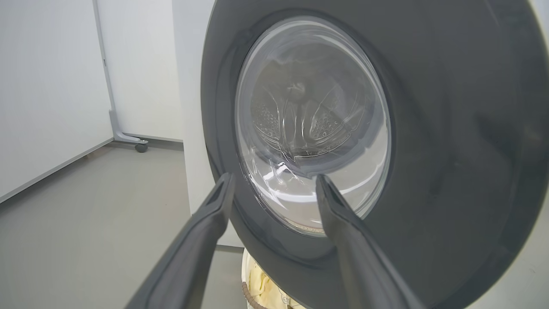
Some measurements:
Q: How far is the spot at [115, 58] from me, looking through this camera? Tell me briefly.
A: Close to 985 millimetres.
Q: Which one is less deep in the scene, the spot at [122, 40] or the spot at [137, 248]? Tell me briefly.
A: The spot at [137, 248], by the look of it.
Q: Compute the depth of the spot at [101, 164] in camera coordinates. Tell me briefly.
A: Close to 1017 millimetres.
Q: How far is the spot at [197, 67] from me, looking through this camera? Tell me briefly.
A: Estimated at 418 millimetres.
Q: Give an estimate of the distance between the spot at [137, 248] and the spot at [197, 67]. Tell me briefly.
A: Close to 564 millimetres.
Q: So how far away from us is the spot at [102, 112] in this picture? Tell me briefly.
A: 1028 millimetres.
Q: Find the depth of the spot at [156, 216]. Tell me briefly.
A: Roughly 742 millimetres.
